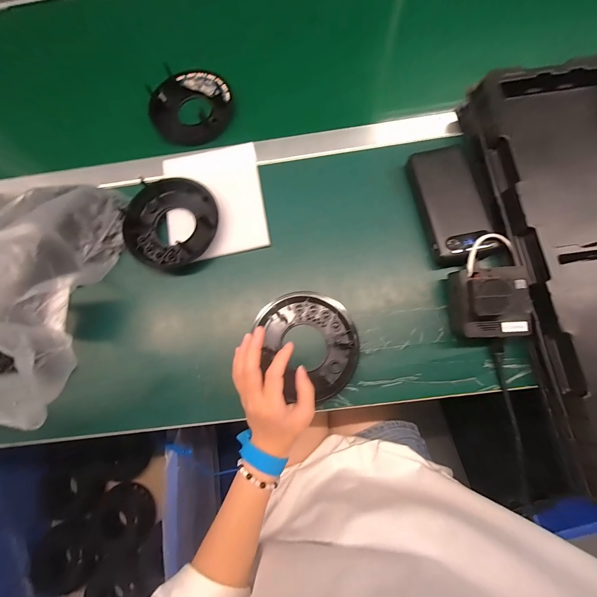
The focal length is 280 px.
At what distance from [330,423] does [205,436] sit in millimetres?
262

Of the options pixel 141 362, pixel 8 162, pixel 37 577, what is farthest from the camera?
pixel 8 162

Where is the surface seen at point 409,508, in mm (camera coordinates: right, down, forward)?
(130, 246, 325)

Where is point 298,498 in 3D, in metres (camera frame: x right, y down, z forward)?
(0.000, 0.281, 0.390)

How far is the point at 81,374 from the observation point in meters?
0.376

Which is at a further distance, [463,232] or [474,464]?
[474,464]

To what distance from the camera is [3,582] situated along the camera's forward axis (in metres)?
0.502

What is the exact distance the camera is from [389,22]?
61.7cm

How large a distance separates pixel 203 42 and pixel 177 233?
0.463 metres

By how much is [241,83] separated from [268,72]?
0.063 m

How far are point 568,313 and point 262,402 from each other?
12.86 inches

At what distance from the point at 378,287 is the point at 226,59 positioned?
59.4 cm

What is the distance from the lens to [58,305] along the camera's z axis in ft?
1.035

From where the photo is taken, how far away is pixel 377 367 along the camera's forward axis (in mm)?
335

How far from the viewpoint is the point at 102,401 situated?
15.63 inches

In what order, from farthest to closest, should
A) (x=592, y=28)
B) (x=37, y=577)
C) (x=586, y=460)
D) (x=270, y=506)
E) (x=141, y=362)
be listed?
(x=592, y=28) > (x=37, y=577) > (x=141, y=362) > (x=270, y=506) > (x=586, y=460)

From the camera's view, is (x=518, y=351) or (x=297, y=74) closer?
(x=518, y=351)

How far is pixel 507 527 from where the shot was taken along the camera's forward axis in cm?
27.1

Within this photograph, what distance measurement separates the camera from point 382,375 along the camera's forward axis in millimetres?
333

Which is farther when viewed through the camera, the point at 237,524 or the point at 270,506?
the point at 270,506

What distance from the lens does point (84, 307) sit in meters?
0.379

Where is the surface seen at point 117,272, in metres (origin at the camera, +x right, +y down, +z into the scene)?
(-0.257, -0.037, 0.395)

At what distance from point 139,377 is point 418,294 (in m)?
0.428
